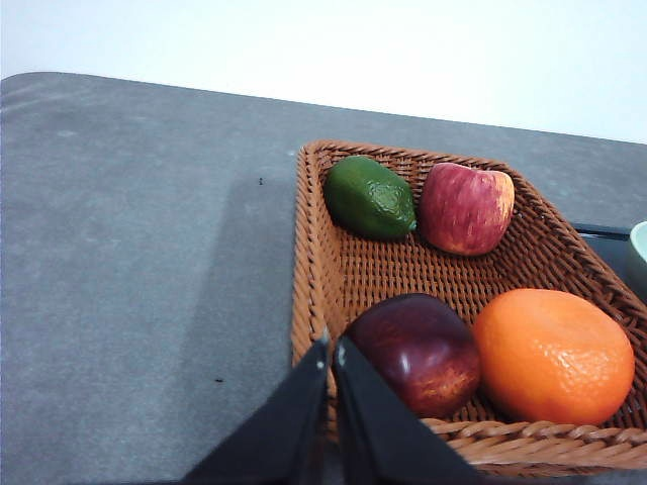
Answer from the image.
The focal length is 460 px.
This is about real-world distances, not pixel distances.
Between the point at x=411, y=401 and the point at x=5, y=84, the distance is 65.1 cm.
The direct distance between the point at x=369, y=42 and the point at x=88, y=128 works out to 38.9 cm.
The camera depth at the point at x=5, y=84 is 58.1 cm.
The distance separating the point at x=358, y=398 and the point at x=273, y=239 is roughly 29.0 cm.
Of the point at x=273, y=239 and the point at x=411, y=401, the one with the larger depth is the point at x=273, y=239.
The distance between the lens and the point at x=88, y=128 is 50.2 cm.
The point at x=426, y=190 and the point at x=369, y=42 differ in depth, and the closer of them is the point at x=426, y=190.
